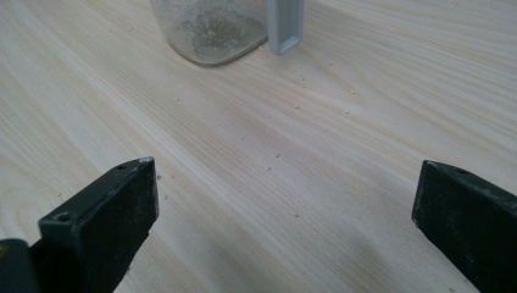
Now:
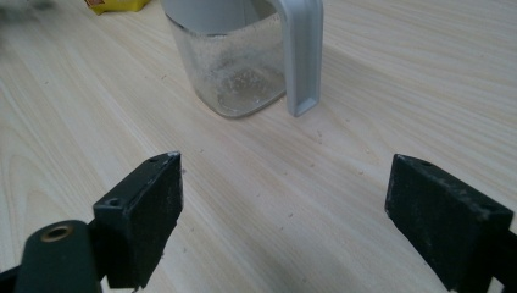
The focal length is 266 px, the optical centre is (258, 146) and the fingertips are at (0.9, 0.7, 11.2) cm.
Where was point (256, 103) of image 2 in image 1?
[234, 49]
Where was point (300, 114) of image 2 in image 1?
[283, 52]
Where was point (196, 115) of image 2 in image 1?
[170, 65]
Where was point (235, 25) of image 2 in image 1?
out of view
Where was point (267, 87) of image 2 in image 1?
[245, 31]
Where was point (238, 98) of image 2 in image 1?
[214, 45]
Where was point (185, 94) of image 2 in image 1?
[157, 46]
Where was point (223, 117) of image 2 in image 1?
[199, 66]
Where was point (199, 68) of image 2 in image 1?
[171, 19]
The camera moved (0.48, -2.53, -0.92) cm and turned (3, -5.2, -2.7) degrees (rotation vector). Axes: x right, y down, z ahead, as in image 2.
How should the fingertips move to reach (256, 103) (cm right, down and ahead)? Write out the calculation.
Match in image 1: (234, 49)
Lens distortion: small
With the camera's turn undone = (234, 49) rotated by (-3, 5.2, 2.7) degrees = (263, 64)
Shift in y = 64 - 103 = -39 px
Pixels from centre = 64 - 146 = -82 px
Depth = (focal length * move down - pixels from centre * move ahead) / shift = (266 * (-2.53) - (-82) * (-0.92)) / (-39) = (-672.98 - 75.44) / (-39) = -748.42 / (-39) = 19.2 cm
Right of the camera = (x - centre x) * depth / focal length = (256 - 258) * 19.2 / 266 = -0.1 cm
Down from the camera = (y - centre y) * depth / focal length = (103 - 146) * 19.2 / 266 = -3.1 cm
Offset = (right, down, depth) - fingertips = (-0.1, -3.1, 19.2) - (0.9, 0.7, 11.2) = (-1.0, -3.8, 8.0) cm
If I closed now, would that point be between the fingertips? no
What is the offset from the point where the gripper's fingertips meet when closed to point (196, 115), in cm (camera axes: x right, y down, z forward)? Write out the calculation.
Match in image 1: (170, 65)
Lens distortion: small
With the camera's turn undone = (170, 65) rotated by (-3, 5.2, 2.7) degrees = (201, 78)
Shift in y = 78 - 115 = -37 px
Pixels from centre = 78 - 146 = -68 px
Depth = (focal length * move down - pixels from centre * move ahead) / shift = (266 * (-2.53) - (-68) * (-0.92)) / (-37) = (-672.98 - 62.56) / (-37) = -735.54 / (-37) = 19.9 cm
Right of the camera = (x - centre x) * depth / focal length = (196 - 258) * 19.9 / 266 = -4.6 cm
Down from the camera = (y - centre y) * depth / focal length = (115 - 146) * 19.9 / 266 = -2.3 cm
Offset = (right, down, depth) - fingertips = (-4.6, -2.3, 19.9) - (0.9, 0.7, 11.2) = (-5.5, -3.0, 8.7) cm
If I closed now, would that point be between the fingertips? no
